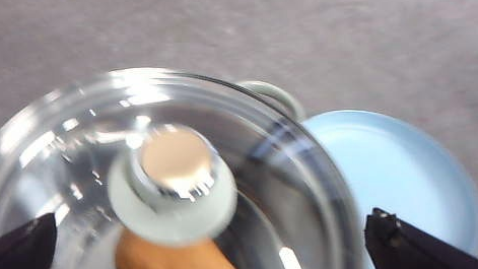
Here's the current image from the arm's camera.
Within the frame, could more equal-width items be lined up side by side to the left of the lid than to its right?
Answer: no
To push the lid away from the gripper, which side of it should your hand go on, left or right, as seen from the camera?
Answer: right
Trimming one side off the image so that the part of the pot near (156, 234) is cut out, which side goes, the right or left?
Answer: left
